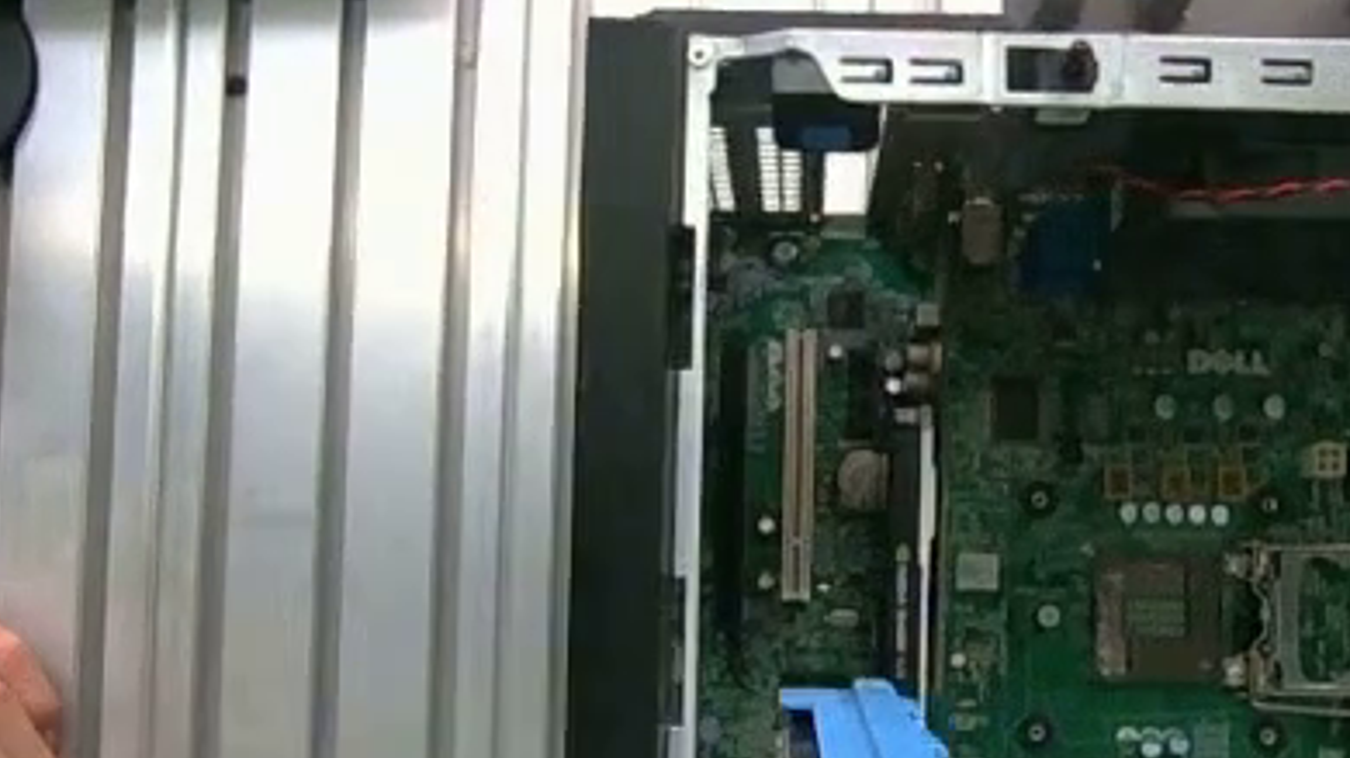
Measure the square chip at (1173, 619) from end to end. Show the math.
Physical size ~ 4.2 cm
Edges: (1095, 619), (1227, 619)
Apparent size = 1227 - 1095 = 132 px
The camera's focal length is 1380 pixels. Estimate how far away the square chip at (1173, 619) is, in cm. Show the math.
Depth = focal length * physical size / apparent size = 1380 * 4.2 / 132 = 43.9 cm
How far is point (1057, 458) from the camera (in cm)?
44.5
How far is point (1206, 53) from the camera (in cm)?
29.4
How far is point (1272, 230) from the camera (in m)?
0.327
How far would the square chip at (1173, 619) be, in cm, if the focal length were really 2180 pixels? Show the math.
Depth = focal length * physical size / apparent size = 2180 * 4.2 / 132 = 69.4 cm
